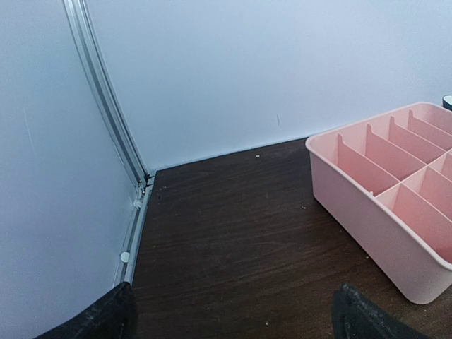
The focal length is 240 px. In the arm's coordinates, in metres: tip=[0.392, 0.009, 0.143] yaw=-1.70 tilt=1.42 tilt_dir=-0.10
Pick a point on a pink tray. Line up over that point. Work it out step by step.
Pink tray: at (402, 190)
Where the gripper would land: below the picture
Offset right in the picture ≈ 0.172 m
Offset up in the picture ≈ 0.121 m
Picture right, in the arm's axes = (cos(yaw), sin(yaw)) = (cos(-1.70), sin(-1.70)) = (-0.129, -0.992)
Picture up, in the arm's axes = (-sin(yaw), cos(yaw)) = (0.992, -0.129)
Move = offset right × picture right + offset up × picture up = 0.172 × (-0.129, -0.992) + 0.121 × (0.992, -0.129) = (0.098, -0.186) m
Target = tip + move = (0.392, 0.009) + (0.098, -0.186) = (0.490, -0.177) m
Length of the move = √(0.098² + (-0.186)²) = 0.210 m
Lined up before the move (within 0.02 m)? 0.210 ≥ 0.02, so no
